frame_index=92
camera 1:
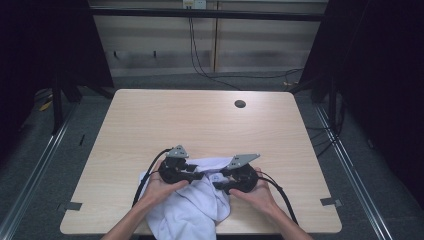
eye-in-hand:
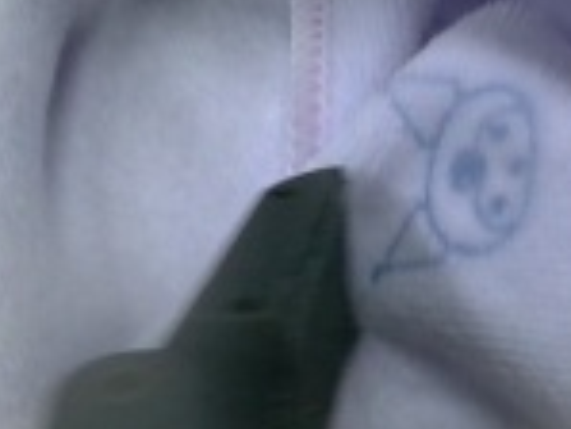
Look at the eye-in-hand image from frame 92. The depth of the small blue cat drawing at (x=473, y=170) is 95 mm.
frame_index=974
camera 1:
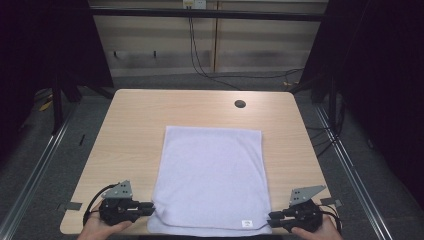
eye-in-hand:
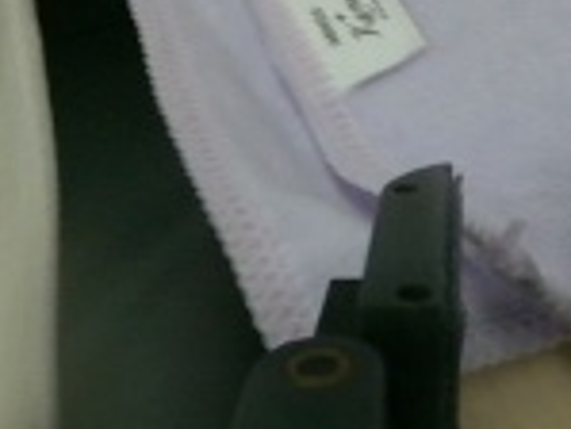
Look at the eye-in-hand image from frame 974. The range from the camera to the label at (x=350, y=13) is 164 mm.
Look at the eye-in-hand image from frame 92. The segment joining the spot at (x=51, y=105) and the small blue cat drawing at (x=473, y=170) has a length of 87 mm.
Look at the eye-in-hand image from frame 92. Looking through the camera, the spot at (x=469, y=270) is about 91 mm away.
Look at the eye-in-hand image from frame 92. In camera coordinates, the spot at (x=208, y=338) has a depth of 73 mm.
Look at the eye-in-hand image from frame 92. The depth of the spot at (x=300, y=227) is 88 mm.
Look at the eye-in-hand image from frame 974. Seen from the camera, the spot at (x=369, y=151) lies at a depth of 149 mm.
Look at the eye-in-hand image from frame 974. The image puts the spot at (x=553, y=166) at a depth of 132 mm.
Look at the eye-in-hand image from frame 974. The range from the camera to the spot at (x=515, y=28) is 150 mm.
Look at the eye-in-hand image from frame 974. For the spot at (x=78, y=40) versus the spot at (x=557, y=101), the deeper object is the spot at (x=78, y=40).
